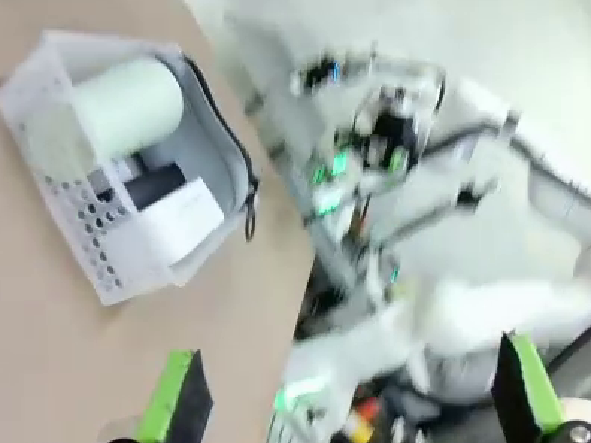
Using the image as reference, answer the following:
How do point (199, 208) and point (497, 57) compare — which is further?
point (497, 57)

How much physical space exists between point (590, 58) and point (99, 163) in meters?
3.334

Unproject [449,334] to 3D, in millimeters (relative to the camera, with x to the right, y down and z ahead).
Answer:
(263, 196, 883)

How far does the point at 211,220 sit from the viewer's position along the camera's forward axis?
51.2 cm

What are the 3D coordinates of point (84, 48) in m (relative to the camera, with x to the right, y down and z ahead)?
(-0.187, -0.150, 0.433)

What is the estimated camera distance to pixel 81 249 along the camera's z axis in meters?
0.406

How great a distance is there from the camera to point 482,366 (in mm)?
873

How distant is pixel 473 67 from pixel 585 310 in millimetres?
2586

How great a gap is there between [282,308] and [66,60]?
490mm

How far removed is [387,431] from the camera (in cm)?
119.3

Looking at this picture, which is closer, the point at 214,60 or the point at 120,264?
the point at 120,264

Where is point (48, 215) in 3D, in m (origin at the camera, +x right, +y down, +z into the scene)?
(-0.197, -0.004, 0.399)

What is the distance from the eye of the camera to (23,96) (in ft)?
1.243

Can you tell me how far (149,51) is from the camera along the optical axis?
21.03 inches

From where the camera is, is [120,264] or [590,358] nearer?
[120,264]

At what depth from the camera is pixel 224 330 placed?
0.586 meters

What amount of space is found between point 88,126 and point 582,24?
3.334m

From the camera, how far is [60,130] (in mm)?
378

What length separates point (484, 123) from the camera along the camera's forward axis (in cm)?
95.1

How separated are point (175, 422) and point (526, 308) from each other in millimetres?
886

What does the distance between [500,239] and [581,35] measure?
140.5 cm

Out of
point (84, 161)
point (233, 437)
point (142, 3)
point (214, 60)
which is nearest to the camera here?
point (84, 161)

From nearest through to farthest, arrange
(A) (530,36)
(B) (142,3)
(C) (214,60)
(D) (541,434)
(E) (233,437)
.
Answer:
(D) (541,434) < (E) (233,437) < (B) (142,3) < (C) (214,60) < (A) (530,36)
